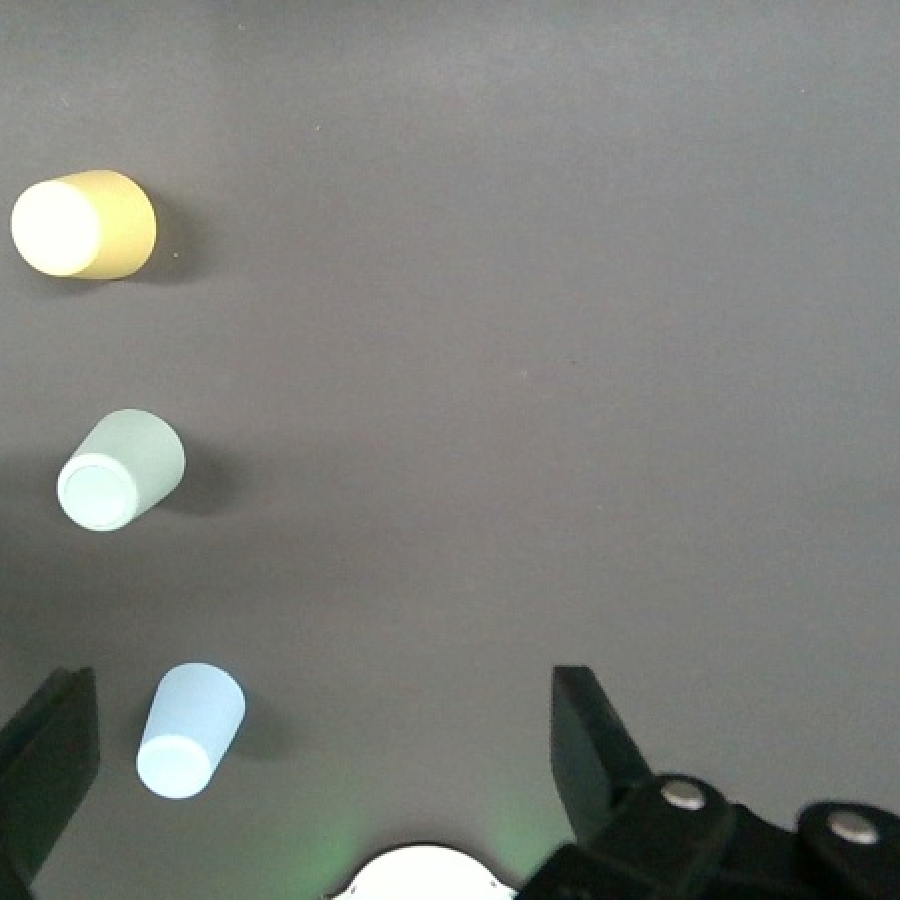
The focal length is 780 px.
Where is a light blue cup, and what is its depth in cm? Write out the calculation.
Location: (193, 732)
Opposite edges: (156, 791), (218, 668)
Apparent span = √((218 − 156)² + (791 − 668)²) = 138 px
Actual span ≈ 10.4 cm
Depth = focal length × actual span / apparent span = 780 × 10.4 / 138 = 58.8 cm
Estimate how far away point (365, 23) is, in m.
0.510
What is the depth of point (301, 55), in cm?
51.7
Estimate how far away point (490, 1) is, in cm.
50.4
